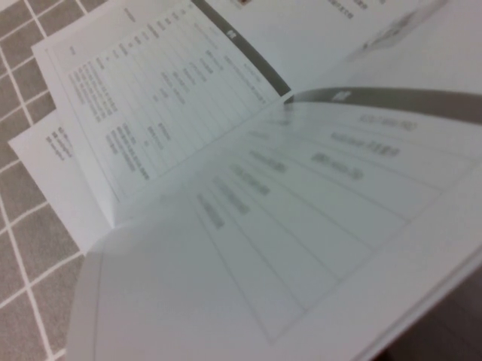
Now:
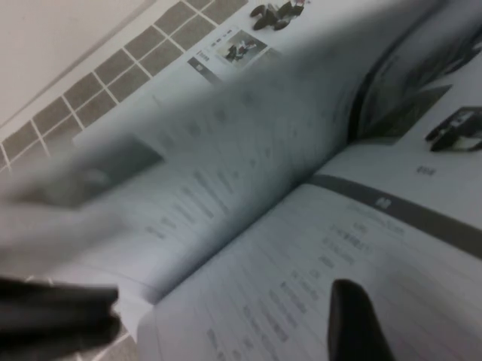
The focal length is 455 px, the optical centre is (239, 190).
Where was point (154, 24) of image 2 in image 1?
out of view
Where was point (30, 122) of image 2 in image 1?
out of view
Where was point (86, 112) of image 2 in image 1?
[51, 18]
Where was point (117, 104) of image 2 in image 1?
[86, 12]
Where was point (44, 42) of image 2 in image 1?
out of view
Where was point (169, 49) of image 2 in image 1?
out of view
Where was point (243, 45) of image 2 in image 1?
out of view
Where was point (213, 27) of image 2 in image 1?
out of view
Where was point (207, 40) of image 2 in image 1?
out of view
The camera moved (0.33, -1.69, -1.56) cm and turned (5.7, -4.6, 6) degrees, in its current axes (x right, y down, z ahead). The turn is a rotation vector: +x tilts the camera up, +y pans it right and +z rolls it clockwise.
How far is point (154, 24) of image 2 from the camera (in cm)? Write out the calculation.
Match in image 1: out of view, so can't triangulate
Depth by eye ≈ 46.6 cm
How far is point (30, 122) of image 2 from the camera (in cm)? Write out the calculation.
Match in image 1: out of view, so can't triangulate
Depth by eye ≈ 46.2 cm
